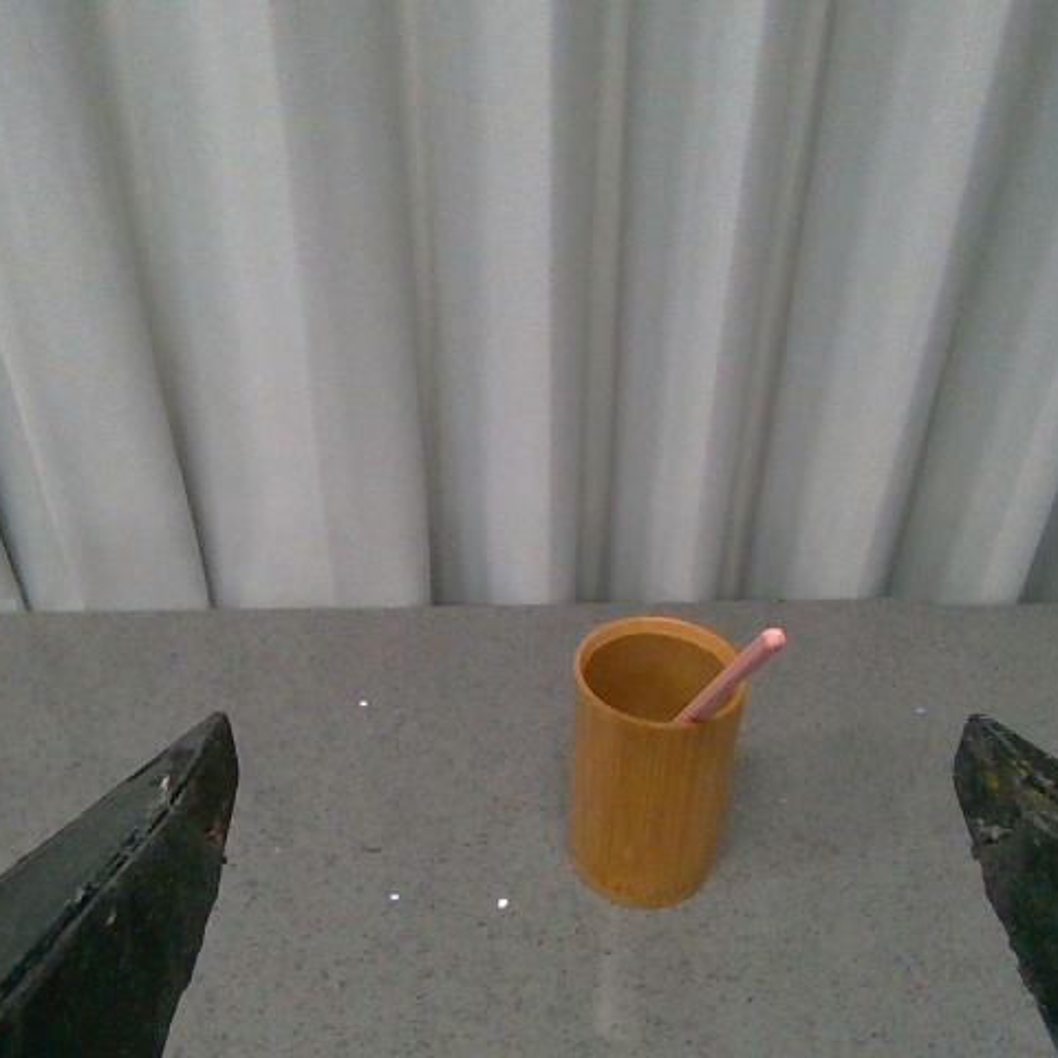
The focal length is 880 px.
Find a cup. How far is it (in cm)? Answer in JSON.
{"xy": [649, 792], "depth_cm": 40.4}
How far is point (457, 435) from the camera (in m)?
0.645
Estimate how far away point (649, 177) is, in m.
0.562
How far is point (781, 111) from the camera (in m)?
0.533
